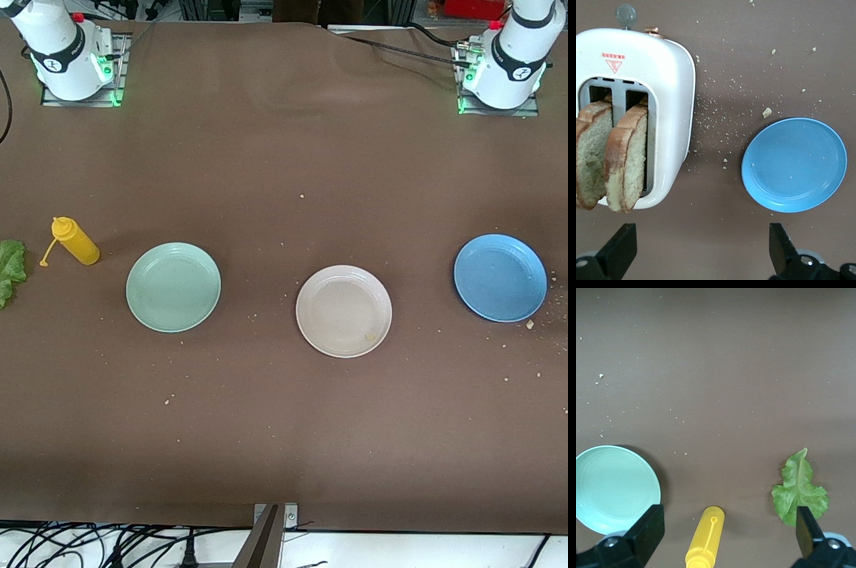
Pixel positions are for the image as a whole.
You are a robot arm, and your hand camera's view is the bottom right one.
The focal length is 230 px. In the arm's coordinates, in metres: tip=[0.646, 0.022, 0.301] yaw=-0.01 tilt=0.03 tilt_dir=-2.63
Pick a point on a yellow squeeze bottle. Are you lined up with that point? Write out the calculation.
Yellow squeeze bottle: pixel (704, 539)
Going straight down, the gripper lands at: (744, 439)
Error right in the picture ≈ -0.064 m
Error up in the picture ≈ -0.150 m
Picture right, in the arm's axes = (cos(yaw), sin(yaw)) = (cos(-0.01), sin(-0.01)) = (1.000, -0.010)
Picture up, in the arm's axes = (-sin(yaw), cos(yaw)) = (0.010, 1.000)
Move = error right × picture right + error up × picture up = -0.064 × (1.000, -0.010) + (-0.150) × (0.010, 1.000) = (-0.066, -0.149) m
New position = tip + move = (0.646, 0.022) + (-0.066, -0.149) = (0.580, -0.127) m
Length of the move = √((-0.066)² + (-0.149)²) = 0.163 m
Lined up (within 0.02 m)? 0.163 ≥ 0.02, so no
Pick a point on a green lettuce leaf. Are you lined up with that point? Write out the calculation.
Green lettuce leaf: pixel (798, 488)
Going straight down, the gripper lands at: (744, 439)
Error right in the picture ≈ 0.113 m
Error up in the picture ≈ -0.104 m
Picture right, in the arm's axes = (cos(yaw), sin(yaw)) = (cos(-0.01), sin(-0.01)) = (1.000, -0.010)
Picture up, in the arm's axes = (-sin(yaw), cos(yaw)) = (0.010, 1.000)
Move = error right × picture right + error up × picture up = 0.113 × (1.000, -0.010) + (-0.104) × (0.010, 1.000) = (0.112, -0.105) m
New position = tip + move = (0.646, 0.022) + (0.112, -0.105) = (0.758, -0.083) m
Length of the move = √(0.112² + (-0.105)²) = 0.154 m
Lined up (within 0.02 m)? 0.154 ≥ 0.02, so no
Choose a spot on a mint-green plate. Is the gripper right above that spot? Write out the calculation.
Mint-green plate: pixel (609, 488)
Going straight down, the gripper lands at: (744, 439)
Error right in the picture ≈ -0.289 m
Error up in the picture ≈ -0.106 m
Picture right, in the arm's axes = (cos(yaw), sin(yaw)) = (cos(-0.01), sin(-0.01)) = (1.000, -0.010)
Picture up, in the arm's axes = (-sin(yaw), cos(yaw)) = (0.010, 1.000)
Move = error right × picture right + error up × picture up = -0.289 × (1.000, -0.010) + (-0.106) × (0.010, 1.000) = (-0.290, -0.103) m
New position = tip + move = (0.646, 0.022) + (-0.290, -0.103) = (0.356, -0.081) m
Length of the move = √((-0.290)² + (-0.103)²) = 0.308 m
Lined up (within 0.02 m)? 0.308 ≥ 0.02, so no
